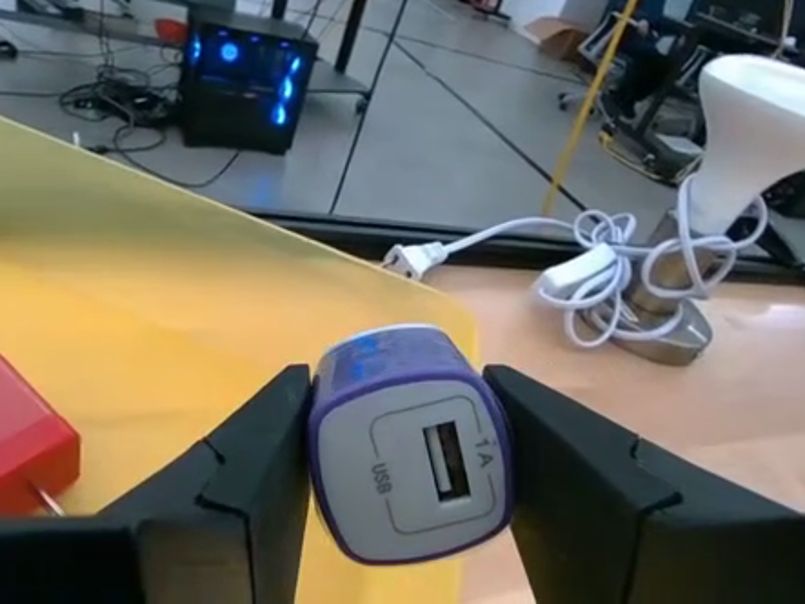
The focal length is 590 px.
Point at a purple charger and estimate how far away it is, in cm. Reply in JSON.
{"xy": [411, 459], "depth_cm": 8.2}
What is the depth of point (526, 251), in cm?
41.2
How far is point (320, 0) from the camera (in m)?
3.558
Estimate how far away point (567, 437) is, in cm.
7.5
